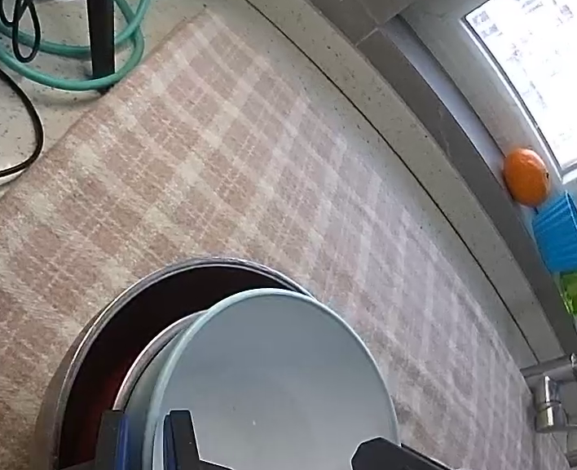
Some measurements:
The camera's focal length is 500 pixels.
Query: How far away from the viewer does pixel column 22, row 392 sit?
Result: I'd say 0.171 metres.
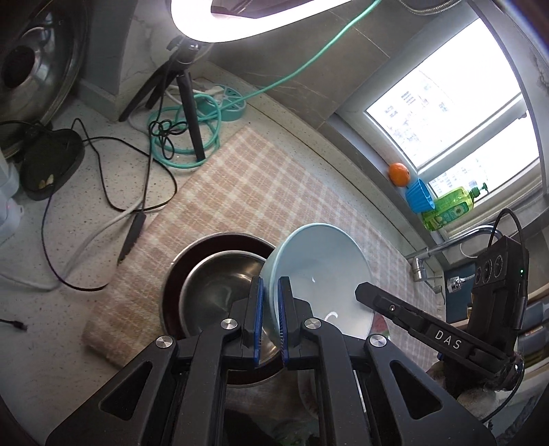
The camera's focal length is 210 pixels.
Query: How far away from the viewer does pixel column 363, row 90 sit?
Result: I'd say 0.464 metres.
